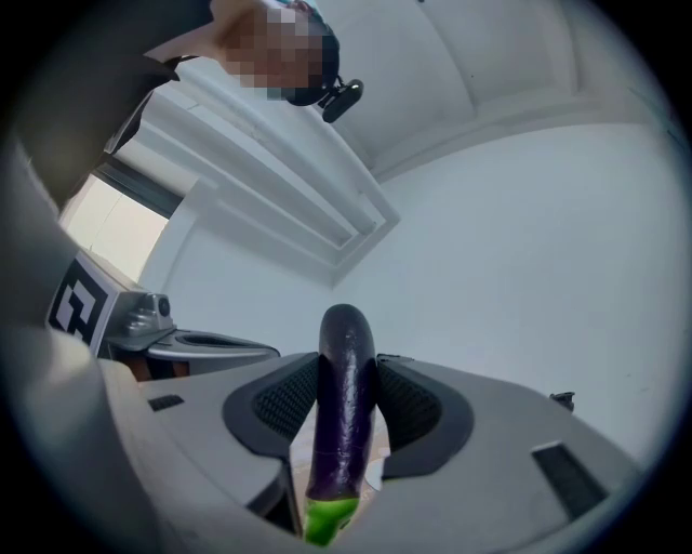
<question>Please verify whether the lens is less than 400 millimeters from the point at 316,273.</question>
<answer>no</answer>
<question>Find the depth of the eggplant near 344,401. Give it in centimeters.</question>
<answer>around 8.6 centimeters</answer>
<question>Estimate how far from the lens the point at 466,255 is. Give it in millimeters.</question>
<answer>around 605 millimeters</answer>
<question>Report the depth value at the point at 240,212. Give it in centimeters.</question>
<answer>around 73.4 centimeters</answer>
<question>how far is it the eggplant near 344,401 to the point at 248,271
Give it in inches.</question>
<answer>around 32.5 inches</answer>
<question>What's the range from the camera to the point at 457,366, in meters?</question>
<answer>around 0.501 meters</answer>
